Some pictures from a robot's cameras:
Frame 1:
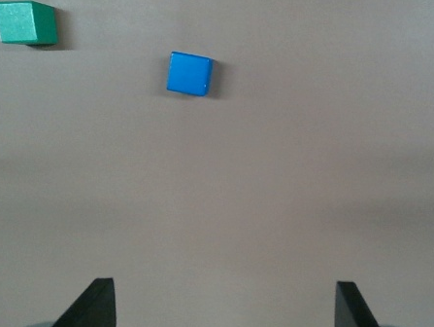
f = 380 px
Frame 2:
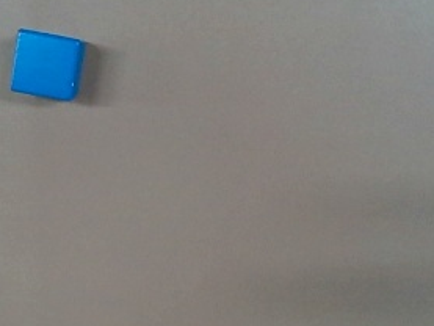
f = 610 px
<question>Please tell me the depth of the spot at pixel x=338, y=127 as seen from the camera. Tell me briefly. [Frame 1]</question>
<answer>Maybe 0.519 meters.</answer>
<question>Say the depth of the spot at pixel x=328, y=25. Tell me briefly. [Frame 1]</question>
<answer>0.487 meters from the camera.</answer>
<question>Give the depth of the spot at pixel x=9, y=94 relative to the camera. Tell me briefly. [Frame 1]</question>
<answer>The camera is 0.562 meters from the spot at pixel x=9, y=94.</answer>
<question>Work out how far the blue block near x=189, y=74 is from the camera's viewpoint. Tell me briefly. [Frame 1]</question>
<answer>It's roughly 0.478 meters from the lens.</answer>
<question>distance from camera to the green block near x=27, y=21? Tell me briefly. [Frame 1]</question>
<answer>Around 0.483 meters.</answer>
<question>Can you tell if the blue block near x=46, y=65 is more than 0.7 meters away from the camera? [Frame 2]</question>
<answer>No.</answer>
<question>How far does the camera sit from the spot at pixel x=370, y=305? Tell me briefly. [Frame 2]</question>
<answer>0.579 meters from the camera.</answer>
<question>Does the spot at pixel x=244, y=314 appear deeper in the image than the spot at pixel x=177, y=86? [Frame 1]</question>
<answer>Yes.</answer>
